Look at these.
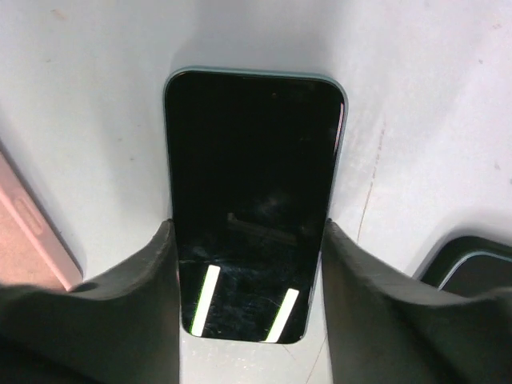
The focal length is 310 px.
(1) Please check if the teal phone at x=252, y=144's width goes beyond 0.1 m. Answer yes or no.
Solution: No
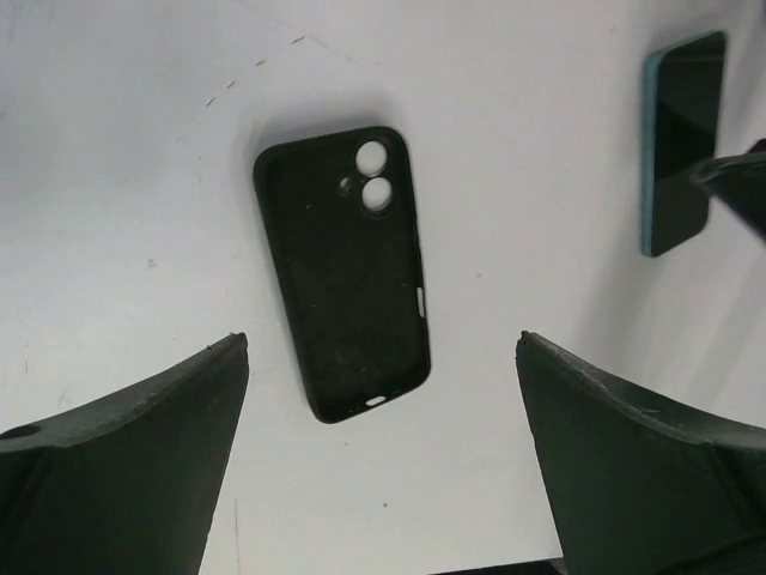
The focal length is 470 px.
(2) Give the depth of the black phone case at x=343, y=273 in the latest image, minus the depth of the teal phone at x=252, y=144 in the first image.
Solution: 0.108 m
